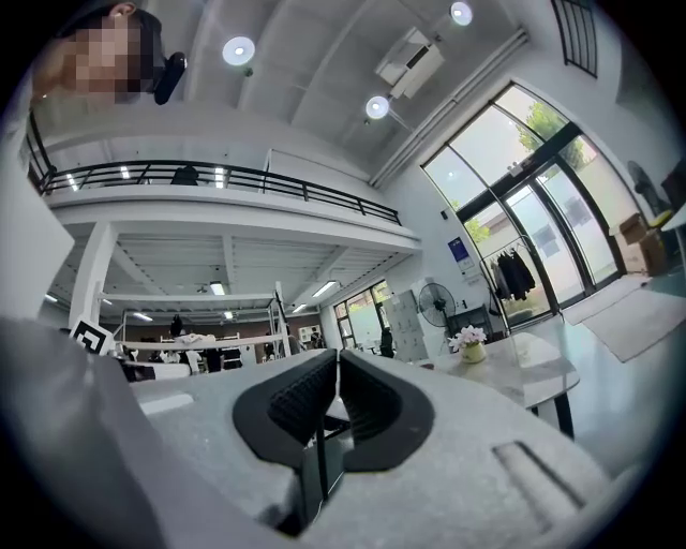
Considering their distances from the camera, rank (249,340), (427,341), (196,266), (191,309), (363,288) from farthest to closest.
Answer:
(363,288) > (427,341) > (196,266) > (191,309) > (249,340)

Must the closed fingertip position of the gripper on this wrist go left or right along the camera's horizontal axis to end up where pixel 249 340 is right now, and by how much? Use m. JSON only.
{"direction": "left", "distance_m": 0.824}

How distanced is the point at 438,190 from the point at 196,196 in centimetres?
460.5

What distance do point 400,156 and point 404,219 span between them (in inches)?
69.11

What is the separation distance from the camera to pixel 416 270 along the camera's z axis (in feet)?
12.682

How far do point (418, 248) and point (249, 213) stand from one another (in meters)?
3.536

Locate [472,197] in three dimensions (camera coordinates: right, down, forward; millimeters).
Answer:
(2953, -1637, 2829)

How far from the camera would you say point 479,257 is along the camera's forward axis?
2.657m

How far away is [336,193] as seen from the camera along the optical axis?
10.470ft

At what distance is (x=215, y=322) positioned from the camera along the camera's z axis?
5363mm

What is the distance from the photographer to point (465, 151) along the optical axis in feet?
9.160

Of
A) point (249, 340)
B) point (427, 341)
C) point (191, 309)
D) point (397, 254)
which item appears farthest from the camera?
point (397, 254)

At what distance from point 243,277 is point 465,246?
4.844m

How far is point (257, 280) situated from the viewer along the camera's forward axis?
3708mm

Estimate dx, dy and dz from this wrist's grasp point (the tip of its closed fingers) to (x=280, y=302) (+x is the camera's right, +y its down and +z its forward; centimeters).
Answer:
(-59.9, 27.1, 150.8)

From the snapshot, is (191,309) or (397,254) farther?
(397,254)

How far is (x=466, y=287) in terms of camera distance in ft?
9.299

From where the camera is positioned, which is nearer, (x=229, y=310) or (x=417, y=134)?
(x=229, y=310)

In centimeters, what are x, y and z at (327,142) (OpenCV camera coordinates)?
(-32.8, -375.3, 397.8)

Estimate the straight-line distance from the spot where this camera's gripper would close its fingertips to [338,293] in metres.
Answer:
6.350

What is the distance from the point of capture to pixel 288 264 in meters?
3.390

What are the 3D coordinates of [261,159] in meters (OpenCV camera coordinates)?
(-2.391, -3.460, 4.142)

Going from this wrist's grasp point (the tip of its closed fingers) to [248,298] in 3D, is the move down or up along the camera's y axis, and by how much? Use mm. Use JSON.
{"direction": "down", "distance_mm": 216}

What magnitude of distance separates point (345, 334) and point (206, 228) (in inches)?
228.54

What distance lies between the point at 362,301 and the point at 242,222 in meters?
4.994

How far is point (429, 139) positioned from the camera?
3225mm
